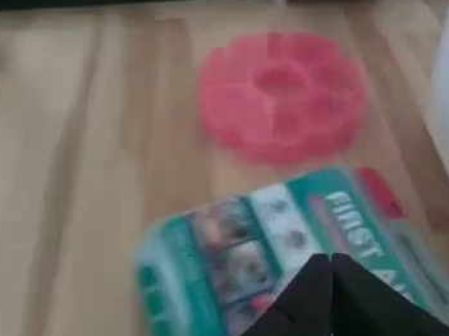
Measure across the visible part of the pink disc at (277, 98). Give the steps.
Actual size ≈ 13.3 cm
Edges: (200, 98), (365, 98)
Size in the image = 365 − 200 = 165 px
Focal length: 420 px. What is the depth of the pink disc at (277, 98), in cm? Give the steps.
Distance from the camera = focal length × actual size ÷ size in the image = 420 × 13.3 ÷ 165 = 33.9 cm
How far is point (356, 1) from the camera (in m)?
0.427
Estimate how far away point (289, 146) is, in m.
0.298
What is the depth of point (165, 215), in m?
0.267
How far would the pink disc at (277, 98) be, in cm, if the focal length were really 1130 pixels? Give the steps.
Distance from the camera = focal length × actual size ÷ size in the image = 1130 × 13.3 ÷ 165 = 91.1 cm
